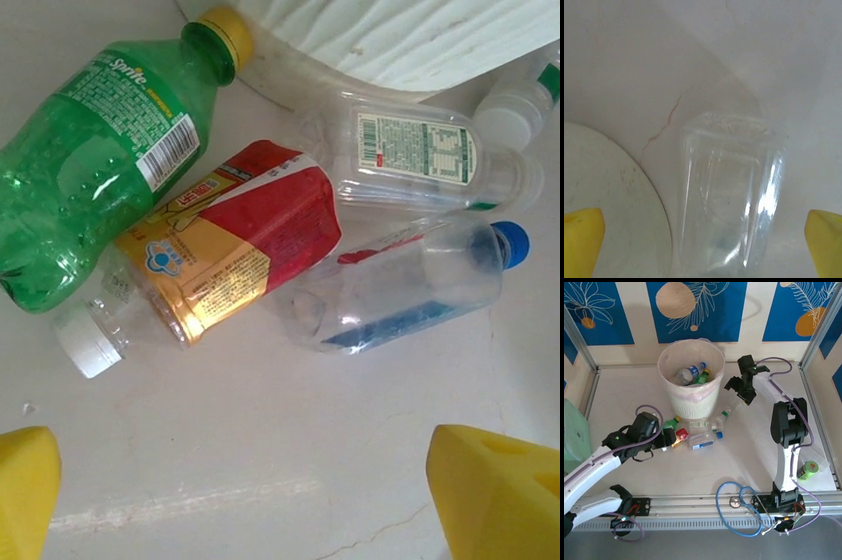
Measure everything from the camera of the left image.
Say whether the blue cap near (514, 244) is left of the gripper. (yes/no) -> No
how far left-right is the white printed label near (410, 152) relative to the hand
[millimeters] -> Right 83 millimeters
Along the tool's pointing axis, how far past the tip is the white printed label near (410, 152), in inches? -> About 6.4 inches
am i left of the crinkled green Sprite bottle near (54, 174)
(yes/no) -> No
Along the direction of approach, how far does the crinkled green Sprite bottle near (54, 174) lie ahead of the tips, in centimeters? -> About 9.6 centimeters
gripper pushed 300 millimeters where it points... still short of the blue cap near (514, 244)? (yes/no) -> No
